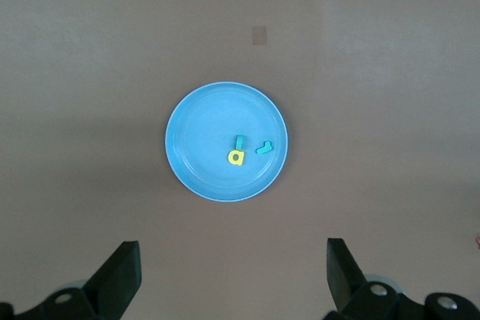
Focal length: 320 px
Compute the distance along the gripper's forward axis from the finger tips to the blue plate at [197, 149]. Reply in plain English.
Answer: Estimated 36.7 cm.
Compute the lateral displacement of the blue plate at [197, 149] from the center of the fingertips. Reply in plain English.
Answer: Looks like 8.8 cm left.
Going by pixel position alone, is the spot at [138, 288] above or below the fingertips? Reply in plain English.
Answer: In the photo, the spot at [138, 288] is below the fingertips.
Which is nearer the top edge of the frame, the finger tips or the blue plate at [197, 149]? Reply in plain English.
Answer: The blue plate at [197, 149] is closer to the top edge than the finger tips.
